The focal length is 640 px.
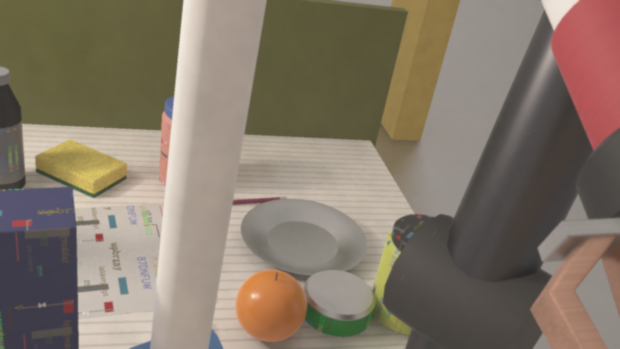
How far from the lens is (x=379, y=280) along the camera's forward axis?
0.746 m

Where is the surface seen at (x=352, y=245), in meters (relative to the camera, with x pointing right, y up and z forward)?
(0.057, -0.096, 0.866)

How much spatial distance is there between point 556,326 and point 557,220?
1.085ft

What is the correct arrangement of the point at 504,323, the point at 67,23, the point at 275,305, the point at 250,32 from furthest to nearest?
the point at 67,23 → the point at 275,305 → the point at 504,323 → the point at 250,32

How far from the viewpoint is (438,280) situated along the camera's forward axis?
52.9 cm

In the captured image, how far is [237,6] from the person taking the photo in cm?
34.7

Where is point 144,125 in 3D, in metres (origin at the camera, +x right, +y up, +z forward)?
(-0.275, 0.081, 1.068)

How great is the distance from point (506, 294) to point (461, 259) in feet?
0.146

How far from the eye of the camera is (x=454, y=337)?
0.522m

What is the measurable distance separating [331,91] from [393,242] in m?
0.451

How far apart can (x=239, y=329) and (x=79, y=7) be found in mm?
546

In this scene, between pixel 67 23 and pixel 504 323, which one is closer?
pixel 504 323

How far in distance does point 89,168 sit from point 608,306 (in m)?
1.627

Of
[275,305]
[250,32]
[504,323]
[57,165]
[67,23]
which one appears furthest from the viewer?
[67,23]

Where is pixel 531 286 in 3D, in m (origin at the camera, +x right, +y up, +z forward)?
(0.174, -0.088, 0.506)

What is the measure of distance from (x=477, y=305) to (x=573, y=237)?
0.322 meters

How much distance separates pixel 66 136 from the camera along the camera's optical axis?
1.010m

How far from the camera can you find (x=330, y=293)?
73.7cm

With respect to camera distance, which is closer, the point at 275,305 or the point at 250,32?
the point at 250,32

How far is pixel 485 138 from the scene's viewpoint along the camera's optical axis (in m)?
2.827

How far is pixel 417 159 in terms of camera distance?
2544mm

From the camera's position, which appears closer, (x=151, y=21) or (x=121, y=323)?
(x=121, y=323)

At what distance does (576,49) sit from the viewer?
256mm
